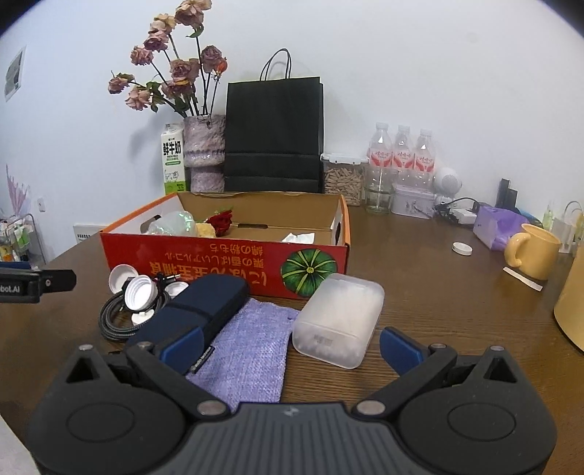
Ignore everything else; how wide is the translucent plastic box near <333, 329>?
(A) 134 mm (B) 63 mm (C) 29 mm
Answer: B
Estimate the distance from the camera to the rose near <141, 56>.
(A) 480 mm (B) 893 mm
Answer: A
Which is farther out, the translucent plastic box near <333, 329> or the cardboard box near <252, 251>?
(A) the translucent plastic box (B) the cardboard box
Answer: B
